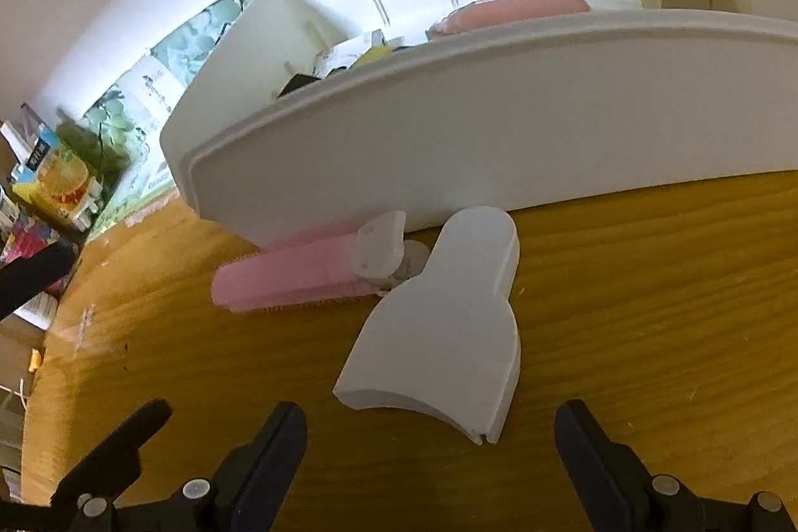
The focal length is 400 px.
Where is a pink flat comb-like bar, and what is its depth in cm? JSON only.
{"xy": [290, 274], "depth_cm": 15.5}
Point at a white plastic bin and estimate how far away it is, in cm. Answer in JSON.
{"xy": [491, 125], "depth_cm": 11.1}
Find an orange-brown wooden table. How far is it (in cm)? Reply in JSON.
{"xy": [682, 361], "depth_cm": 11.6}
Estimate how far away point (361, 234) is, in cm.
14.7
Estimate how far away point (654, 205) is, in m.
0.142
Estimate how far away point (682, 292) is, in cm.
12.5
